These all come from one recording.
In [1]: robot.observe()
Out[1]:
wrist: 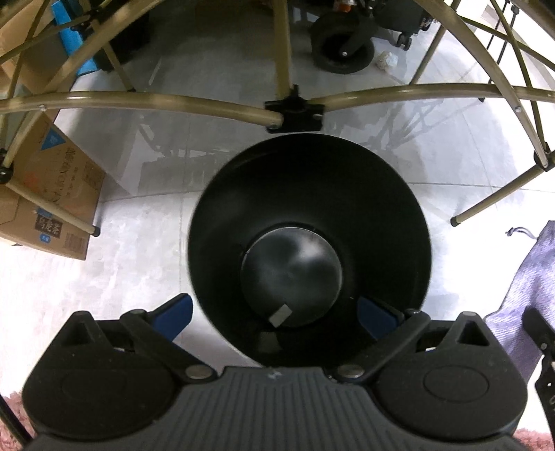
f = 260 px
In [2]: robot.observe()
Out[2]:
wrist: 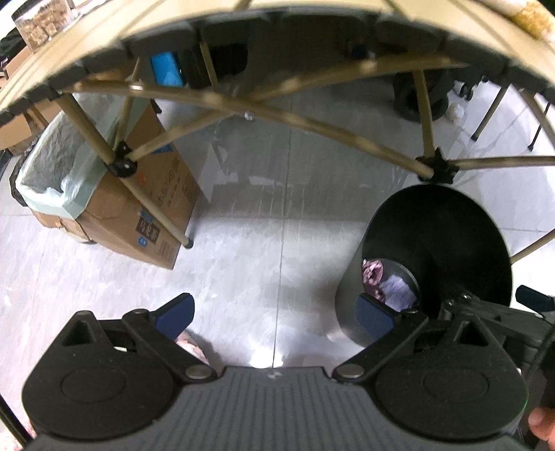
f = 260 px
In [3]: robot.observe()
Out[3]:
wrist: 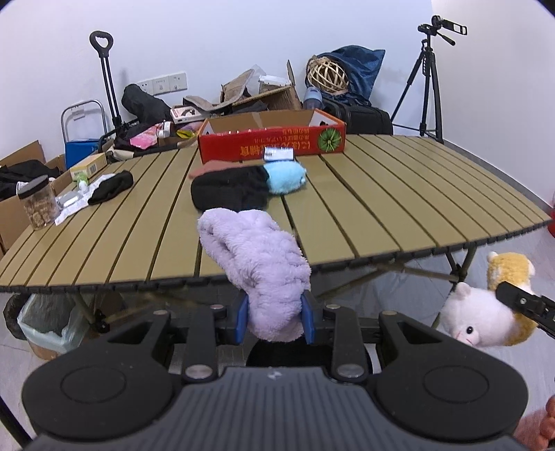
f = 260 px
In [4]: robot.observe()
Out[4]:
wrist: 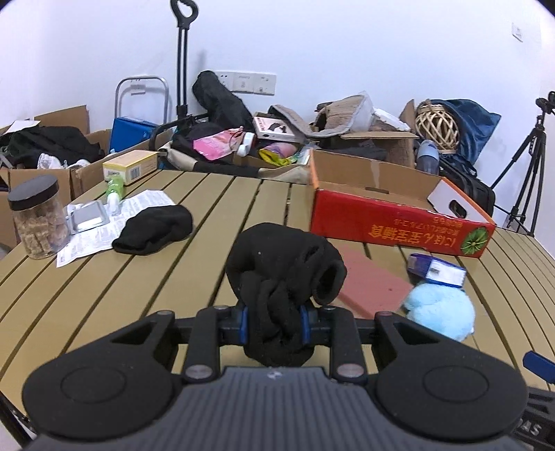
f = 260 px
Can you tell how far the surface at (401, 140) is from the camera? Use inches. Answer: Approx. 24.5 in.
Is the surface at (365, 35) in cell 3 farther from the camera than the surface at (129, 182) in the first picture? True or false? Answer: True.
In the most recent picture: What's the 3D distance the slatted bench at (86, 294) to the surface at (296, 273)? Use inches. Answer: Approx. 9.4 in.
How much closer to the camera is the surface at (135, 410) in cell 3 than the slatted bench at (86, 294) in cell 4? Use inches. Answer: 7.1 in.
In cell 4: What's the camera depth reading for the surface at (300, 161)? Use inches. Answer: Approx. 24.5 in.
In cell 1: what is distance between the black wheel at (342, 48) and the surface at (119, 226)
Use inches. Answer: Approx. 26.6 in.
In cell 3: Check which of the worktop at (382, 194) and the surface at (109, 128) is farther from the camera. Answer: The surface at (109, 128).
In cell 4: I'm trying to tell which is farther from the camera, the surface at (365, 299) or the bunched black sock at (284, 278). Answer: The surface at (365, 299).
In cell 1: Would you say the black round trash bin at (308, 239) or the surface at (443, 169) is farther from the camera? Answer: The surface at (443, 169).
